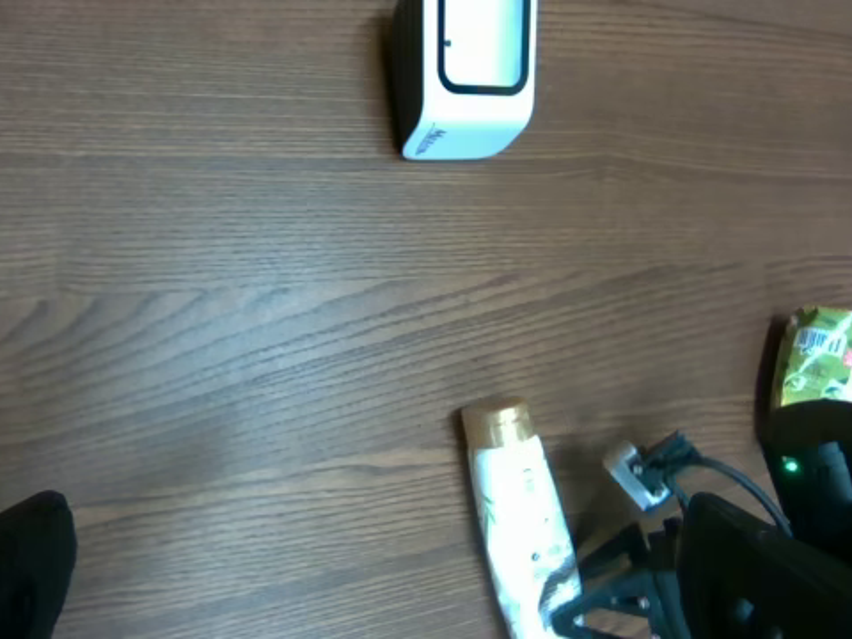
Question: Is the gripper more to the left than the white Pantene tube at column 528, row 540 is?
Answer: yes

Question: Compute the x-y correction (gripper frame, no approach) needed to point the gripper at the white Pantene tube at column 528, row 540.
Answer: right 10.7 cm, down 22.7 cm

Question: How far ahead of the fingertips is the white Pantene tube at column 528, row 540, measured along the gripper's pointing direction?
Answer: 20.9 cm

